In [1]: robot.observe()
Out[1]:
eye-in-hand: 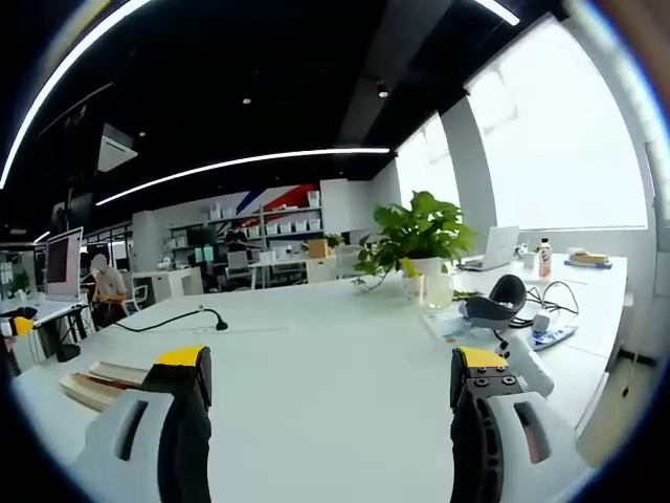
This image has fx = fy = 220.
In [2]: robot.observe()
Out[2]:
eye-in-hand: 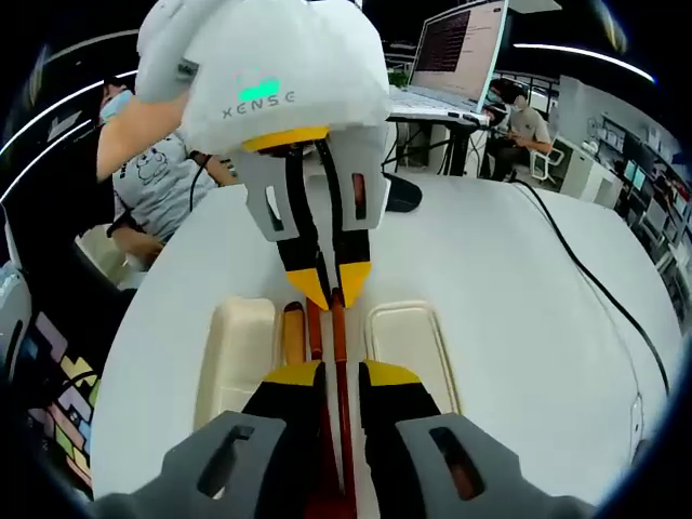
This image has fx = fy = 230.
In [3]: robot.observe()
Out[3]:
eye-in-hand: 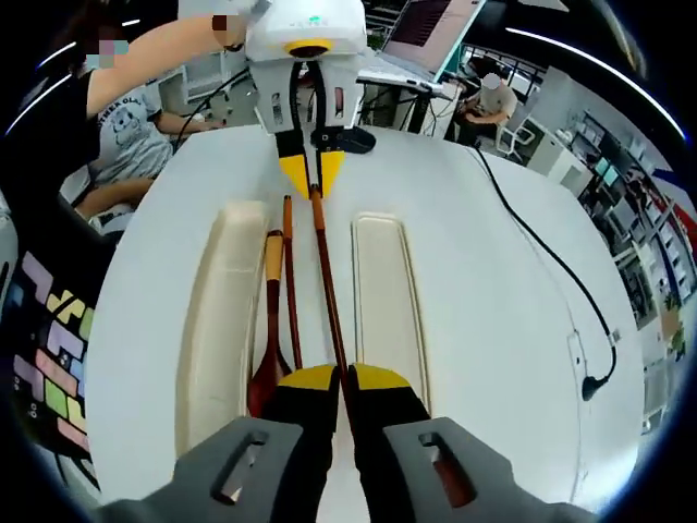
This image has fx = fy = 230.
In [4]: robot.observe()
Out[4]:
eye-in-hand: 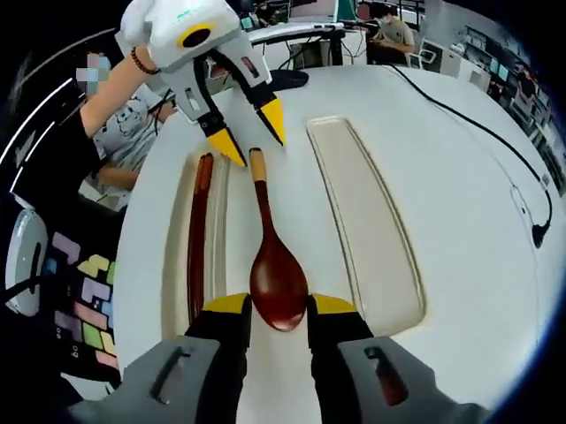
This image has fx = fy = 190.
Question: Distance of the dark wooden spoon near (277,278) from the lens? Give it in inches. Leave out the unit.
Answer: 4.7

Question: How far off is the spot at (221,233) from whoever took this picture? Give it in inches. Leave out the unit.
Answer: 6.5

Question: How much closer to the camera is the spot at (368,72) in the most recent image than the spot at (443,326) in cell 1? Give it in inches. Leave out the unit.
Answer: 5.0

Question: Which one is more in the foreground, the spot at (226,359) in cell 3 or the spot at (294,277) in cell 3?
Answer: spot at (226,359) in cell 3

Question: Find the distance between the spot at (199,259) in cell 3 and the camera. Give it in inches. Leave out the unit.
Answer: 7.4

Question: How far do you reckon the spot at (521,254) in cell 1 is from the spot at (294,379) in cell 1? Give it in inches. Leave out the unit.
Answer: 50.7

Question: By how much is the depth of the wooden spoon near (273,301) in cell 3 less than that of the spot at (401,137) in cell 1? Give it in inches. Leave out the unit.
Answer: 132.0

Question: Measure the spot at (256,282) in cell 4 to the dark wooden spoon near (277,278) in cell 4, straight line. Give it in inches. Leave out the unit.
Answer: 0.6

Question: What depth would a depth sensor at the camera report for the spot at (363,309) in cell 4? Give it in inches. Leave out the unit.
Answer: 4.3

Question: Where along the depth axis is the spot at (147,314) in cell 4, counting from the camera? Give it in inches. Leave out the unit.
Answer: 5.3

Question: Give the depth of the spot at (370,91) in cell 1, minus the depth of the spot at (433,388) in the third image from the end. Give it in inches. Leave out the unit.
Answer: 83.6

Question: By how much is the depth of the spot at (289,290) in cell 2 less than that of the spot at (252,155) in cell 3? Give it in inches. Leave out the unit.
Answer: 4.1

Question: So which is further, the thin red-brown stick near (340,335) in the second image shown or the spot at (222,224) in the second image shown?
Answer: spot at (222,224) in the second image shown

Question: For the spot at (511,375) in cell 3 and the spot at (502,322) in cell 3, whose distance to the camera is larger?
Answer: spot at (502,322) in cell 3

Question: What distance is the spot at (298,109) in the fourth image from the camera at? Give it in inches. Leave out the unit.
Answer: 9.8

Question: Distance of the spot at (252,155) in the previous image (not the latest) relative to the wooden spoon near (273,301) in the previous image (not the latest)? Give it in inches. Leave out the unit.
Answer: 9.3

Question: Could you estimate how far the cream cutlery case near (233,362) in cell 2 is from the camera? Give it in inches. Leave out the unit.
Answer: 5.6

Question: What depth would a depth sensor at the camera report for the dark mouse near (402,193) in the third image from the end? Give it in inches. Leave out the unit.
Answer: 10.4

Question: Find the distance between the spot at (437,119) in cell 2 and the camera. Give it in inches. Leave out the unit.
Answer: 9.9

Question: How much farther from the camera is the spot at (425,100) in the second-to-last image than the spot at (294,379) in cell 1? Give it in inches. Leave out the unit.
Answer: 5.4

